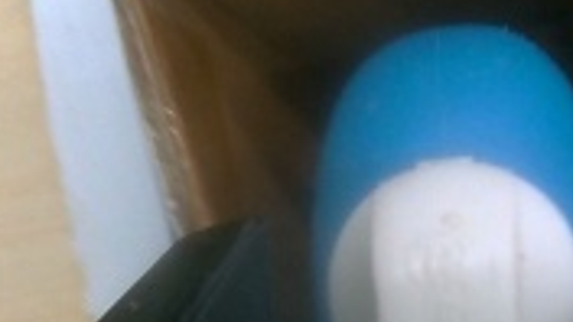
Input: Is it the case that point <1, 271> lies farther from the camera than point <190, 37>?
Output: yes
Input: Find the depth of point <167, 187>. Measure in mm.
Output: The camera is 133 millimetres from point <167, 187>.
Input: Work out how far point <66, 278> is from the camera's viewpoint. Measure in mm.
Output: Point <66, 278> sits about 345 millimetres away.
Input: depth of point <219, 86>
Measure in mm.
Output: 157 millimetres.
Input: Of the two, point <63, 118> and point <216, 232>, which one is farther back?
Output: Farther: point <63, 118>
Input: Say how far point <63, 118> is from point <190, 37>. Measure in mm.
Output: Close to 212 millimetres.
